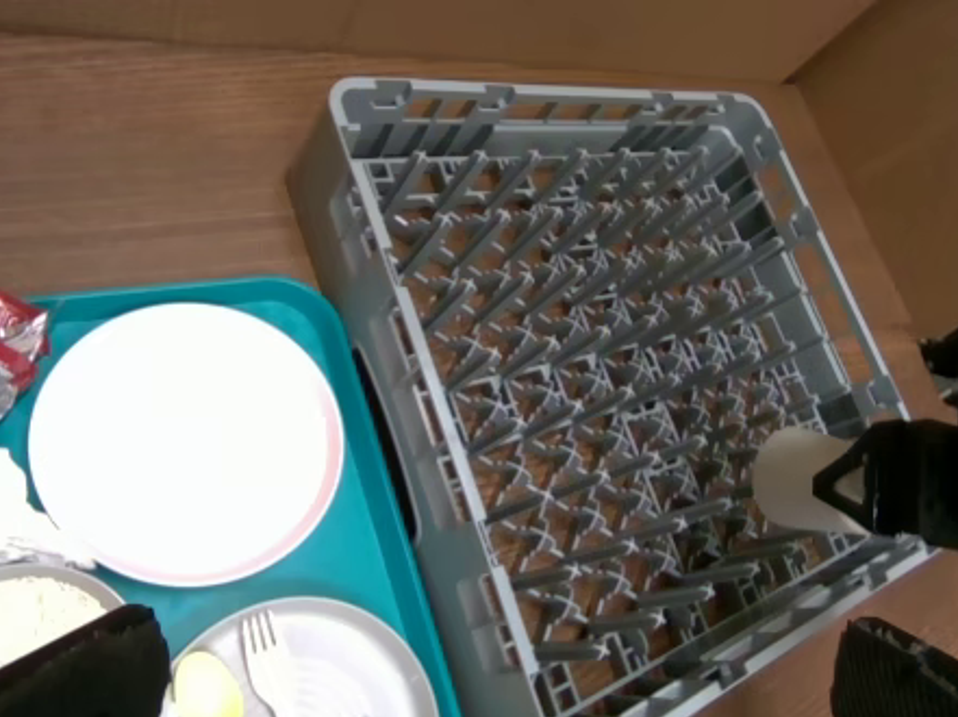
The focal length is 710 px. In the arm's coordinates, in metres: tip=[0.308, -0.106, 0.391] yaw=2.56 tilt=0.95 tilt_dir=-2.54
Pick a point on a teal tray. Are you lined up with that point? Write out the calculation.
Teal tray: at (353, 565)
Going straight down, the gripper lands at: (184, 674)
Offset right in the image ~ 0.098 m
Offset up in the image ~ 0.073 m
Image right, in the arm's axes = (cos(yaw), sin(yaw)) = (cos(2.56), sin(2.56)) = (-0.836, 0.549)
Image up, in the arm's axes = (-sin(yaw), cos(yaw)) = (-0.549, -0.836)
Move = offset right * image right + offset up * image up = 0.098 * (-0.836, 0.549) + 0.073 * (-0.549, -0.836) = (-0.122, -0.007) m
Goal = tip + move = (0.308, -0.106) + (-0.122, -0.007) = (0.186, -0.113) m
Length of the move = sqrt((-0.122)**2 + (-0.007)**2) = 0.122 m
Lined up (within 0.02 m)? 0.122 >= 0.02, so no
